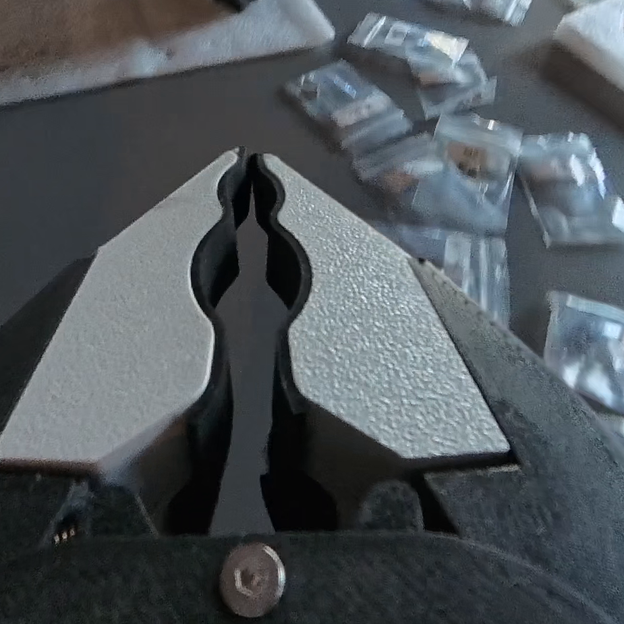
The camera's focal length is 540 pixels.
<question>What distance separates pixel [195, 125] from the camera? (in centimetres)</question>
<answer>About 26.3 cm</answer>
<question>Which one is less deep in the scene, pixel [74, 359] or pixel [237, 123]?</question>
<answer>Pixel [74, 359]</answer>
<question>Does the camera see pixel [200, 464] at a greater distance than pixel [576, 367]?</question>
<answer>No</answer>
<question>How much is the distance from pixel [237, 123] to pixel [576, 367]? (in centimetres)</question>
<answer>About 18.4 cm</answer>
